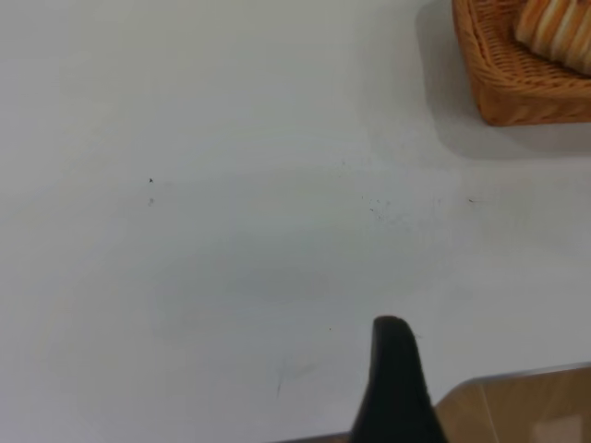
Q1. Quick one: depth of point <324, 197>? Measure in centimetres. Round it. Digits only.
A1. 49

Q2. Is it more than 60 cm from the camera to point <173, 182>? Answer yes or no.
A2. No.

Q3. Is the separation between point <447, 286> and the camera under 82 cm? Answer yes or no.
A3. Yes.

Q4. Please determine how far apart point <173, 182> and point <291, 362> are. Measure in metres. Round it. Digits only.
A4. 0.19

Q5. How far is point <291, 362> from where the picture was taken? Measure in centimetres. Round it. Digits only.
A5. 42

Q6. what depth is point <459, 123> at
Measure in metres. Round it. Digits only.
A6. 0.52

